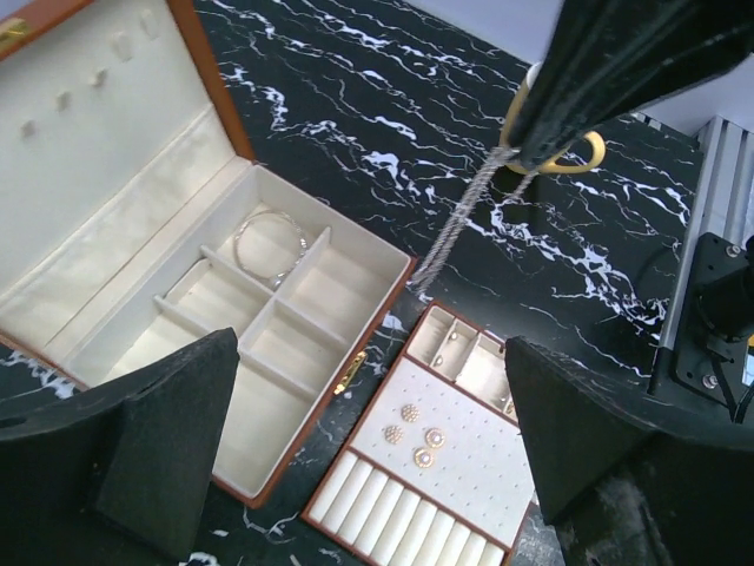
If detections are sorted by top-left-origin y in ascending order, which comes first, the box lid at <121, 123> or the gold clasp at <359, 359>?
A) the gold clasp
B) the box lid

B

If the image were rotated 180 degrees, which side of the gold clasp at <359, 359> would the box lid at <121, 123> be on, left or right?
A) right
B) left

A

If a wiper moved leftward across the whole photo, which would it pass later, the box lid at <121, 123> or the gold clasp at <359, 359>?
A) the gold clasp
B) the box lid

B

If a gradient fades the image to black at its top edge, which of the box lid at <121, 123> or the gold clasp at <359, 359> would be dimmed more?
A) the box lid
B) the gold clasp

A

